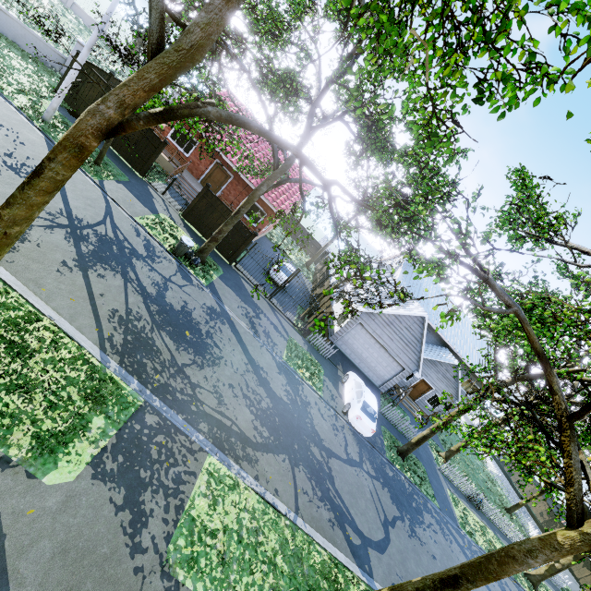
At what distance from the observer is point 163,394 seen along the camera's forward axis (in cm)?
851

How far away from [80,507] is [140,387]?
10.1ft

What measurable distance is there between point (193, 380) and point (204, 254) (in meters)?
7.72

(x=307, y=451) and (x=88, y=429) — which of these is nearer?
(x=88, y=429)

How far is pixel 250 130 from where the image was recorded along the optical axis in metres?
6.16

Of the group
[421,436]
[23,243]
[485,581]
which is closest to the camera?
[485,581]

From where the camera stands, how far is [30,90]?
14.5m

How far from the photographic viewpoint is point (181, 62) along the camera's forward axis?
4914 mm

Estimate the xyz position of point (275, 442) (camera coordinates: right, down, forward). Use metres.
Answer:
(-0.71, 5.30, 10.64)

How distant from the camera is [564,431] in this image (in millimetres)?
6363

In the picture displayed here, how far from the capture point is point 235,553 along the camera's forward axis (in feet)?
22.6

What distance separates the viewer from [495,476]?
35031mm

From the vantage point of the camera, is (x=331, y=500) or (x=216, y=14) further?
(x=331, y=500)

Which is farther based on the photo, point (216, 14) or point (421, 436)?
point (421, 436)

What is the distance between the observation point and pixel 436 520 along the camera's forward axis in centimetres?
1605

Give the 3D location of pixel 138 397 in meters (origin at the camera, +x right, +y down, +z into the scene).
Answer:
(-4.18, 2.71, 7.84)

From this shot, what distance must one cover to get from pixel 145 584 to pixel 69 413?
356 centimetres

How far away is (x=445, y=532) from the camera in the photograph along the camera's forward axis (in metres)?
15.9

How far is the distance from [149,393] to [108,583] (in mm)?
3945

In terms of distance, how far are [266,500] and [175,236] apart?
499 inches

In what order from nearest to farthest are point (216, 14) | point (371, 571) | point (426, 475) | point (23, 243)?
1. point (216, 14)
2. point (23, 243)
3. point (371, 571)
4. point (426, 475)

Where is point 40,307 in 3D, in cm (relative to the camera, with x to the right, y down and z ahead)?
(-644, 31, 745)

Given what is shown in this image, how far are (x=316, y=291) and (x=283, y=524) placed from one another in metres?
20.0
